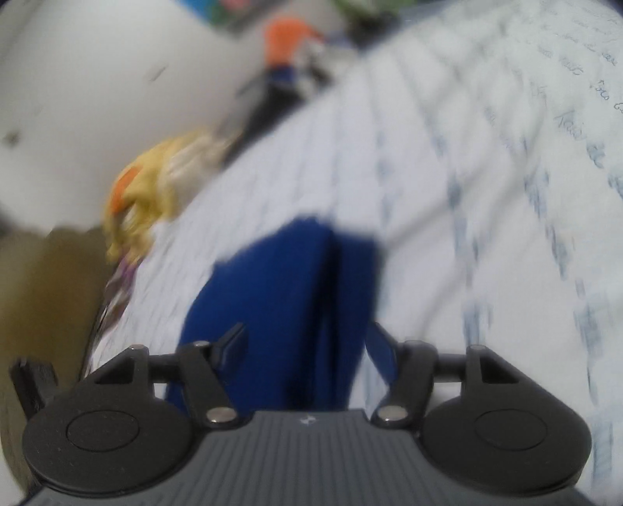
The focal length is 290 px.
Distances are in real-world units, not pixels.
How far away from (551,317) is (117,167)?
2533 mm

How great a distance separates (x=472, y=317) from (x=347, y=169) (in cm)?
24.2

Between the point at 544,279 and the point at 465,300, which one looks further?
the point at 465,300

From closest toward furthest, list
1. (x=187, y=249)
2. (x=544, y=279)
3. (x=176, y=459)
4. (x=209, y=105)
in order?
(x=176, y=459) < (x=544, y=279) < (x=187, y=249) < (x=209, y=105)

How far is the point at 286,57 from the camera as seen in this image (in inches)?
44.68

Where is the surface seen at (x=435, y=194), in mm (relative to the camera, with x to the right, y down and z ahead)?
(109, -58, 227)

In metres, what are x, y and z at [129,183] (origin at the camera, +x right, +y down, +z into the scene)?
(-0.653, -0.288, 0.888)

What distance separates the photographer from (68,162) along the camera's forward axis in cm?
166.3

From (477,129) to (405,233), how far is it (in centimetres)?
13.5

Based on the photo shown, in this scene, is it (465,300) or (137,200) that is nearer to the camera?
(465,300)

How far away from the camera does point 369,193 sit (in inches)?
11.27

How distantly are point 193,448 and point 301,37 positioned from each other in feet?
5.042

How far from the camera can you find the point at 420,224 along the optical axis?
222mm

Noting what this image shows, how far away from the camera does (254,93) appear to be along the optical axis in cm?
90.4

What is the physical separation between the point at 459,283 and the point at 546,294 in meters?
0.062

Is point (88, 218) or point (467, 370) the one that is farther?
point (88, 218)

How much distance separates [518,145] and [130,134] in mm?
2392

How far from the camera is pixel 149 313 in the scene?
1.890ft

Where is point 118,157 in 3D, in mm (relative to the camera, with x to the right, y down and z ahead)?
(-1496, -833, 1828)

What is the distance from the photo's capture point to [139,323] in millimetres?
591

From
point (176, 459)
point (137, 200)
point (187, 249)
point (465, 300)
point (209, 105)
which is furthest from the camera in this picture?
point (209, 105)

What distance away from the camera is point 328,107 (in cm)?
50.3

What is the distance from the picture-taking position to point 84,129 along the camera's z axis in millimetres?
1583
